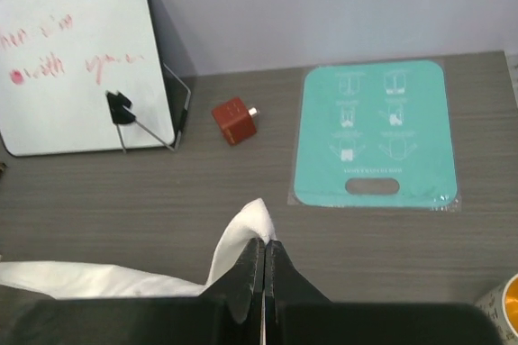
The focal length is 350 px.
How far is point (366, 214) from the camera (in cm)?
54.2
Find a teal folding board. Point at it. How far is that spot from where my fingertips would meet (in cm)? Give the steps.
Where the fingertips would meet: at (265, 247), depth ≈ 14.9 cm
Teal folding board: at (374, 142), depth ≈ 59.3 cm
Ahead = object depth - fingertip depth = 59.3 - 14.9 = 44.4 cm
Right of the fingertips ≈ 17.4 cm
Down from the fingertips ≈ -12.3 cm
Distance = √(ahead² + right² + down²) = √(44.4² + 17.4² + (-12.3)²) = 49.2 cm
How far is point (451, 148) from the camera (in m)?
0.560
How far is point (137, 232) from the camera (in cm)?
61.4
